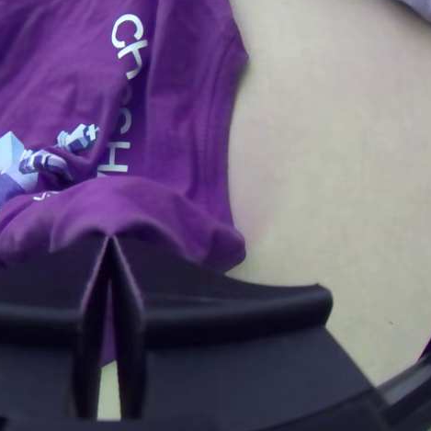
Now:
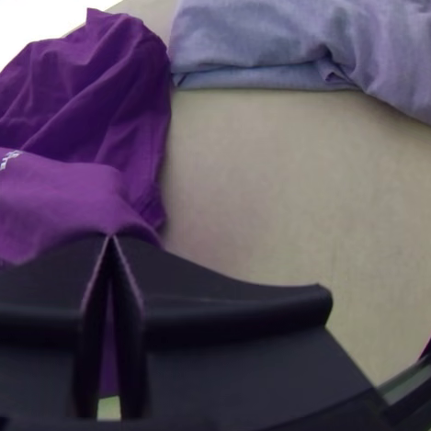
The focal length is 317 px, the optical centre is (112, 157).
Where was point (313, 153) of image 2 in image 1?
[336, 40]
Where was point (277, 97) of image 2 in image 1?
out of view
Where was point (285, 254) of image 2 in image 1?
[317, 134]
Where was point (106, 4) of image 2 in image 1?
out of view
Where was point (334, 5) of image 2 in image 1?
out of view
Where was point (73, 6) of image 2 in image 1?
out of view
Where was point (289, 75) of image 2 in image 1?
out of view
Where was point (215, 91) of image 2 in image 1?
out of view
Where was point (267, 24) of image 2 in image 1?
out of view
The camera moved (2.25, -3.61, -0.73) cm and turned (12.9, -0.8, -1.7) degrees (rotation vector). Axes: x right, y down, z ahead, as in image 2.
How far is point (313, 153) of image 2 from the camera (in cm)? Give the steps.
In image 1: (336, 40)
Lens distortion: too large to triangulate
Depth by eye ≈ 19.4 cm
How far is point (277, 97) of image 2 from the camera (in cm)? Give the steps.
In image 1: out of view, so can't triangulate
Depth by eye ≈ 22.1 cm
